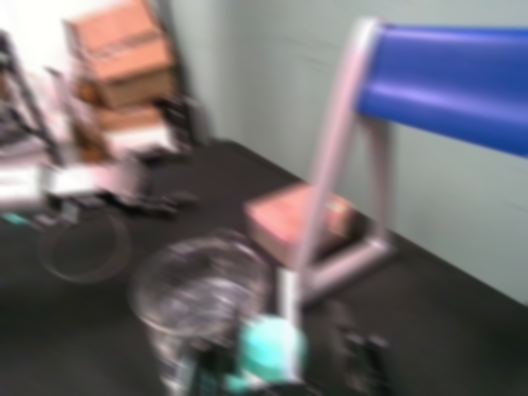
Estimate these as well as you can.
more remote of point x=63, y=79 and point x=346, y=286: point x=63, y=79
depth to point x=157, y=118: 65.8 inches
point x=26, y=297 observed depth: 15.2 inches
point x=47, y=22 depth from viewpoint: 81.0 inches
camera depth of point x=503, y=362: 11.5 inches
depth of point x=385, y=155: 13.1 inches
